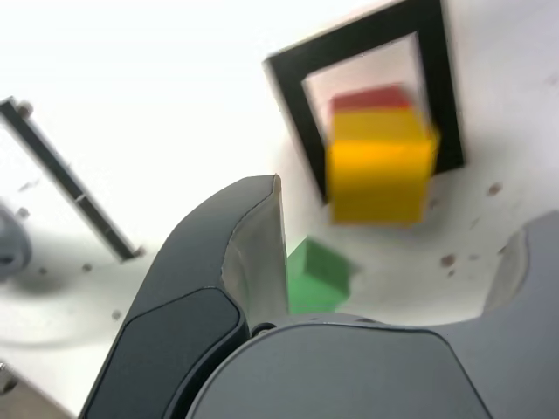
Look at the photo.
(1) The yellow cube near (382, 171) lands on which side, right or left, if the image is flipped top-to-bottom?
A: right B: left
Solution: A
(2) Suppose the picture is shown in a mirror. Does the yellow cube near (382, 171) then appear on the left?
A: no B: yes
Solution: B
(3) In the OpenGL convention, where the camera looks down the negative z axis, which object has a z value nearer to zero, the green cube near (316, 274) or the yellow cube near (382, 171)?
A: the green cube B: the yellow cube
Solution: B
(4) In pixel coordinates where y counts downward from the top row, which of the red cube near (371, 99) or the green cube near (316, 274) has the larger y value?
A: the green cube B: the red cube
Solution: A
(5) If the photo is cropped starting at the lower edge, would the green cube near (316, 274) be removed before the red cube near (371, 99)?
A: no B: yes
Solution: B
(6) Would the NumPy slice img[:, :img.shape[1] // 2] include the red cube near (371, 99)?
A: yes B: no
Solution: B
